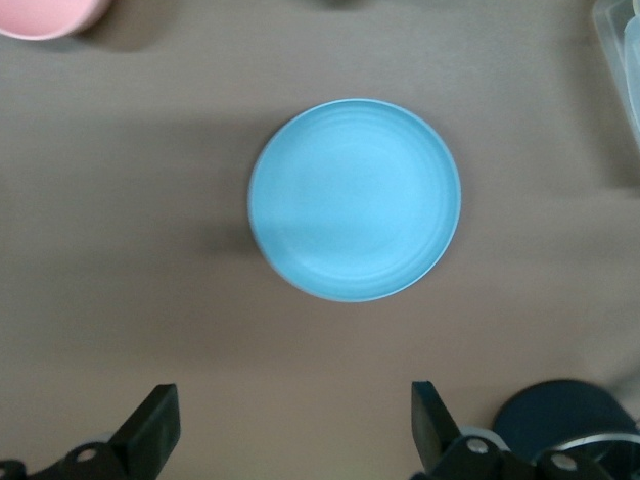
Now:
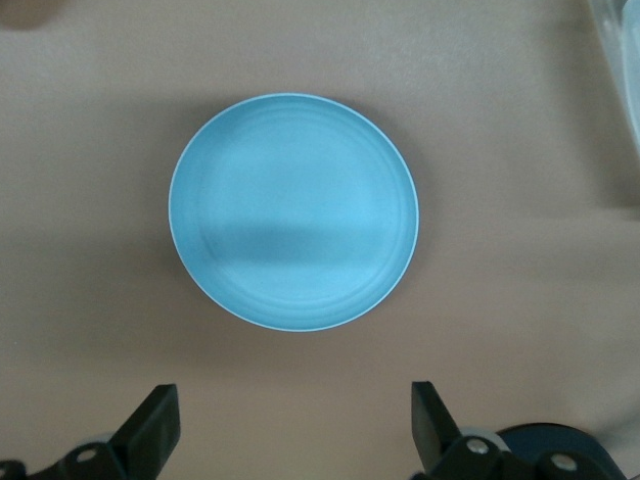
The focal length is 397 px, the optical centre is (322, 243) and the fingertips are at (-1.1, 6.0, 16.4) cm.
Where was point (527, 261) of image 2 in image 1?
[547, 235]
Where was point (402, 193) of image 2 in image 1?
[445, 180]
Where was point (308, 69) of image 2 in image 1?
[367, 79]
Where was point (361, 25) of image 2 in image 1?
[411, 43]
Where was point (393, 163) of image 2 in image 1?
[437, 155]
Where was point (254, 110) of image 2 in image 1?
[322, 115]
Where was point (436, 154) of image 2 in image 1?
[472, 147]
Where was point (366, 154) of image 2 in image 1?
[414, 148]
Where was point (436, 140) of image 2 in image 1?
[472, 135]
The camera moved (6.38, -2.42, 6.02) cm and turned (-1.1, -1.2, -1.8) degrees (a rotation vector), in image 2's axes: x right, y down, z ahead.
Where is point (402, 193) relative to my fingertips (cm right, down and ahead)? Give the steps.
Same point in image 1: (445, 180)
Lens distortion: small
Corrected for the turn = (445, 180) rotated by (1.1, 1.2, 1.8) degrees = (457, 176)
Disparity in x = 457 - 402 = 55 px
Pixels from centre = 457 - 322 = 135 px
Depth = (focal length · move right - pixels from centre · move ahead) / disparity = (397 · 6.38 - 135 · 6.02) / 55 = (2532.86 - 812.7) / 55 = 1720.16 / 55 = 31.3 cm
Right of the camera = (x - centre x) · depth / focal length = (402 - 322) · 31.3 / 397 = 6.3 cm
Down from the camera = (y - centre y) · depth / focal length = (193 - 243) · 31.3 / 397 = -3.9 cm
From the fingertips = (right, down, depth) - fingertips = (6.3, -3.9, 31.3) - (-1.1, 6.0, 16.4) = (7.4, -9.9, 14.9) cm
If I closed now, would that point be between the fingertips? no
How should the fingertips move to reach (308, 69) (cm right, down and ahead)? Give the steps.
Same point in image 1: (367, 79)
Lens distortion: small
Corrected for the turn = (367, 79) rotated by (1.1, 1.2, 1.8) degrees = (381, 71)
Disparity in x = 381 - 308 = 73 px
Pixels from centre = 381 - 322 = 59 px
Depth = (focal length · move right - pixels from centre · move ahead) / disparity = (397 · 6.38 - 59 · 6.02) / 73 = (2532.86 - 355.18) / 73 = 2177.68 / 73 = 29.8 cm
Right of the camera = (x - centre x) · depth / focal length = (308 - 322) · 29.8 / 397 = -1.1 cm
Down from the camera = (y - centre y) · depth / focal length = (69 - 243) · 29.8 / 397 = -13.1 cm
From the fingertips = (right, down, depth) - fingertips = (-1.1, -13.1, 29.8) - (-1.1, 6.0, 16.4) = (0.0, -19.1, 13.4) cm
If I closed now, would that point be between the fingertips? no
